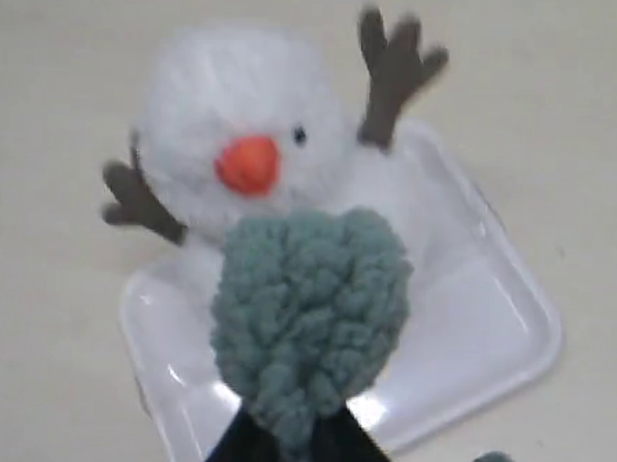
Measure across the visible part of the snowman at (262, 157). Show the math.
True span ≈ 17.8 cm
Edges: (105, 177), (393, 142)
Apparent span = sqrt((393 - 105)^2 + (177 - 142)^2) = 290 px
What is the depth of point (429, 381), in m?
0.437
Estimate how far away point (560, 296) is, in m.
0.432
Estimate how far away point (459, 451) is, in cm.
41.9
